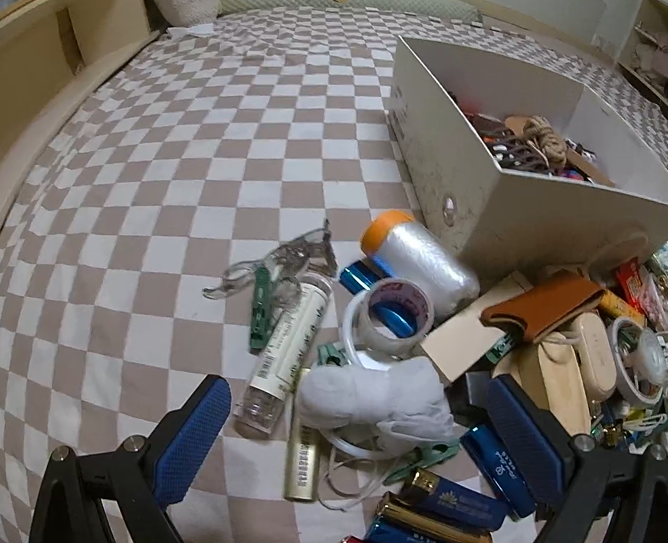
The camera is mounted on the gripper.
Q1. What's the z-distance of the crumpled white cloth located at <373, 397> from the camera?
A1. It's roughly 13.1 centimetres from the lens.

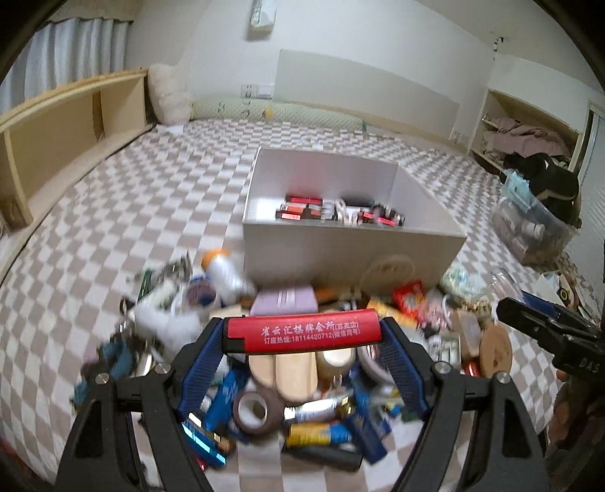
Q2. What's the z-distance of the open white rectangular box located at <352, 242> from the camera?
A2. It's roughly 25.8 centimetres from the lens.

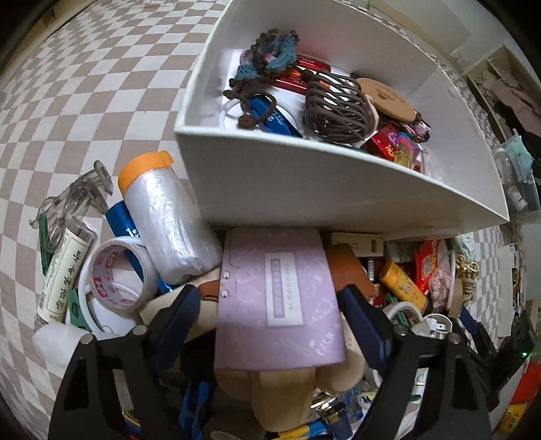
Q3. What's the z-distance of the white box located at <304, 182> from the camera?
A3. It's roughly 7.0 centimetres from the lens.

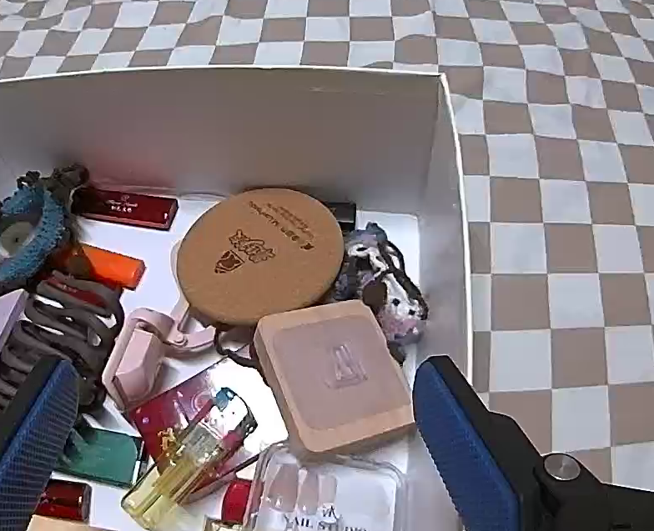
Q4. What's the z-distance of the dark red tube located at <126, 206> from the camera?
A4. It's roughly 33.0 centimetres from the lens.

